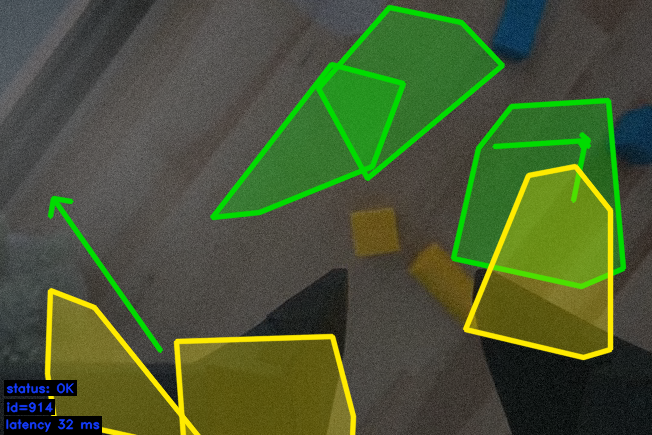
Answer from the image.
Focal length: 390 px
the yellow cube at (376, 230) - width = 3.2 centimetres
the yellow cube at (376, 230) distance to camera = 26.5 centimetres
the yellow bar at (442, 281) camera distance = 27.3 centimetres
